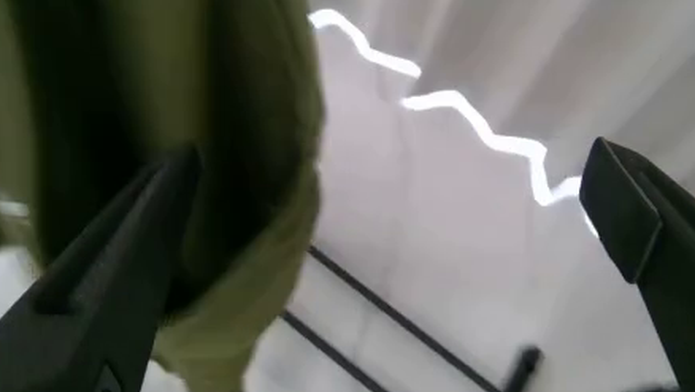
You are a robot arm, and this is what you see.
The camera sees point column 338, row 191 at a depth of 1.20 m.
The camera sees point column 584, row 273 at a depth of 1.22 m.
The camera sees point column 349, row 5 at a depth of 1.35 m.
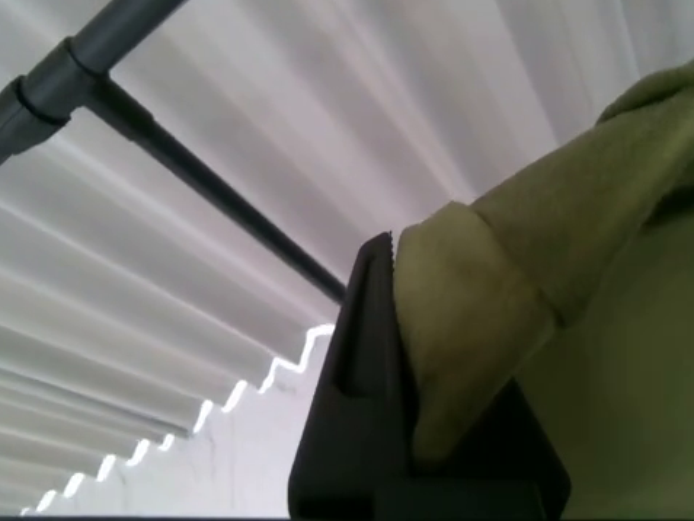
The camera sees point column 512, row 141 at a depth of 1.16 m.
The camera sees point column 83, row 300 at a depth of 1.23 m.
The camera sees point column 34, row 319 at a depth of 1.25 m.
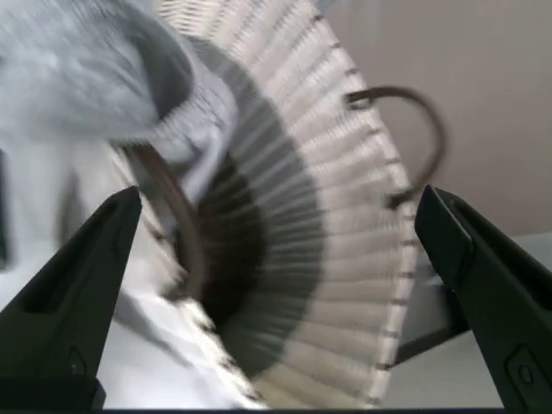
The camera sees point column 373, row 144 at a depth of 0.46 m.
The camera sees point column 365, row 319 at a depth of 0.44 m.
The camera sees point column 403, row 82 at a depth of 1.02 m.
